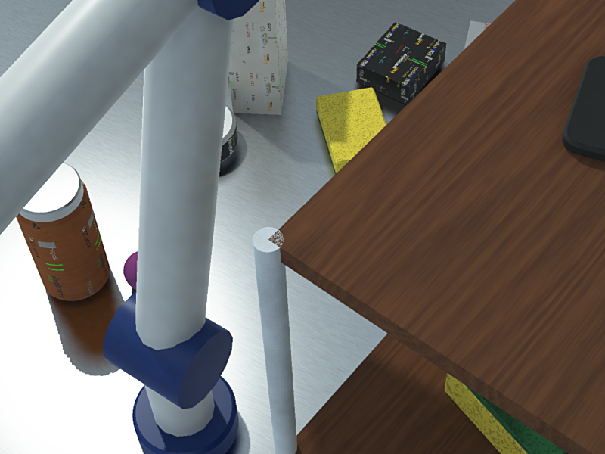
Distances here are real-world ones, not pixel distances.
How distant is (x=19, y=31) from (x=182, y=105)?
28.75 inches

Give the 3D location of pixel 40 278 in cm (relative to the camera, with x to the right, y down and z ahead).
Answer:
(-27.8, 5.5, 109.9)

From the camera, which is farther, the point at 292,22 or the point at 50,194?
the point at 292,22

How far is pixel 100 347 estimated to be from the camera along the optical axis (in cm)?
104.6

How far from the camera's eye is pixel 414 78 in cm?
122.2

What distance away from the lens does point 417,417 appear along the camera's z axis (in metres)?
0.71

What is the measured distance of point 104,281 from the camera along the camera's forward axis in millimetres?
1084

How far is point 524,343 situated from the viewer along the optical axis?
1.560ft

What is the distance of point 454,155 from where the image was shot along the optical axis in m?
0.55

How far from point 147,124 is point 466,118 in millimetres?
246

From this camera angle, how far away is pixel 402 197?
0.53 m

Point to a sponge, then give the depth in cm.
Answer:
(349, 122), 118.9 cm

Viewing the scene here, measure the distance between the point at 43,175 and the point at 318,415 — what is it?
26.6 centimetres

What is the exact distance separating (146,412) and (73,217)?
0.20m

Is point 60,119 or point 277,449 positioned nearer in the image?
point 60,119

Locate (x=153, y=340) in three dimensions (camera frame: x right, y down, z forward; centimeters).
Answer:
(-12.0, 9.2, 83.2)

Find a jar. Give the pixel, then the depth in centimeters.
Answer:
(65, 237), 99.2 centimeters

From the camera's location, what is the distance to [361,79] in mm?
1255

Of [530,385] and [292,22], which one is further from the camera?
[292,22]
